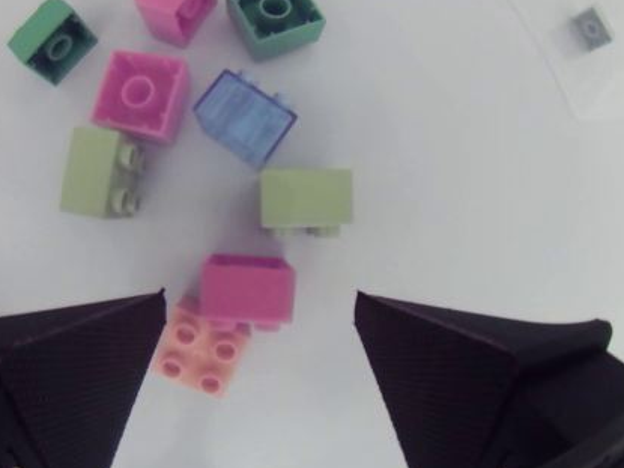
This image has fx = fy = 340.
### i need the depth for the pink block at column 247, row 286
about 11.1 cm

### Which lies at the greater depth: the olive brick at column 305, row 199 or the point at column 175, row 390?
the point at column 175, row 390

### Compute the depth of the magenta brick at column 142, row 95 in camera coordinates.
about 11.4 cm

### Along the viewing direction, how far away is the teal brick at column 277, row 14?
about 12.5 cm

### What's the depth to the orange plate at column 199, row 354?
about 12.1 cm

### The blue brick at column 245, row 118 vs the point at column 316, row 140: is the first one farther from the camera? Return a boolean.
false

